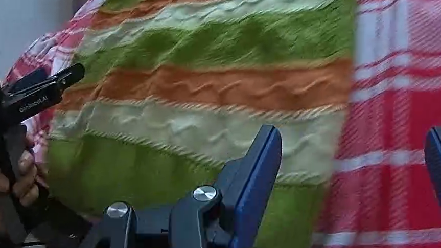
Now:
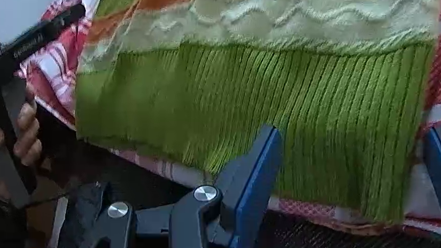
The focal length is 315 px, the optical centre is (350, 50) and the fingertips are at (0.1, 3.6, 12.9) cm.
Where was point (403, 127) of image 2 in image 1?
out of view
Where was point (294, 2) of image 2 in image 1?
[222, 126]
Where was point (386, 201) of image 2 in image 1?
out of view
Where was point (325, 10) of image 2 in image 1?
[245, 139]
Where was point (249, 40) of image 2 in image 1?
[187, 153]
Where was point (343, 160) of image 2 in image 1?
out of view
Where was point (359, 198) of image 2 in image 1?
out of view
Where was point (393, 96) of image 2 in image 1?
[290, 223]
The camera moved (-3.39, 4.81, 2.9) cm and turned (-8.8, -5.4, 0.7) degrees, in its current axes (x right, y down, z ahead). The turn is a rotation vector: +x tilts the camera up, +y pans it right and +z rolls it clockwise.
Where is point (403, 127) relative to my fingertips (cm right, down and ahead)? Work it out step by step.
Match in image 1: out of view, so can't triangulate
Depth: about 12.5 cm
Right of the camera = (x - centre x) * depth / focal length = (403 - 350) * 12.5 / 315 = 2.1 cm
Down from the camera = (y - centre y) * depth / focal length = (127 - 50) * 12.5 / 315 = 3.1 cm
Offset = (right, down, depth) - fingertips = (2.1, 3.1, 12.5) - (0.1, 3.6, 12.9) = (2.0, -0.5, -0.4) cm
Is that point where the fingertips would close? maybe
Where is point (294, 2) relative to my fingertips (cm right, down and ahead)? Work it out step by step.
Match in image 1: (222, 126)
Lens distortion: too large to triangulate
Depth: about 17.7 cm
Right of the camera: about -3.3 cm
Down from the camera: about -2.8 cm
Offset = (right, down, depth) - fingertips = (-3.3, -2.8, 17.7) - (0.1, 3.6, 12.9) = (-3.4, -6.4, 4.8) cm
Is that point where the fingertips would close? no
